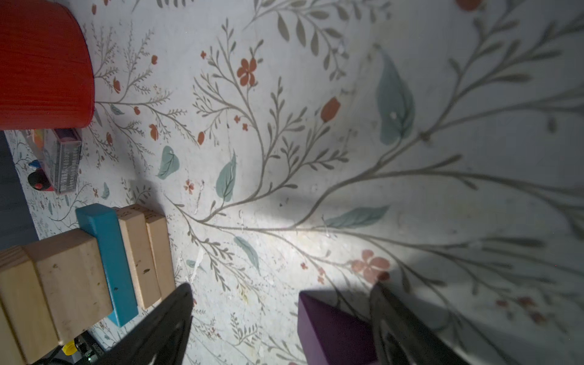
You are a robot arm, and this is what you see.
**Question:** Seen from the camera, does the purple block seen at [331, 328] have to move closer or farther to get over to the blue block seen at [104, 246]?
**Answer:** farther

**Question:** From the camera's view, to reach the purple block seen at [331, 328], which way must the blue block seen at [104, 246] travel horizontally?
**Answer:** right

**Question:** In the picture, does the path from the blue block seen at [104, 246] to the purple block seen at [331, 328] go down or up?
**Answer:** down

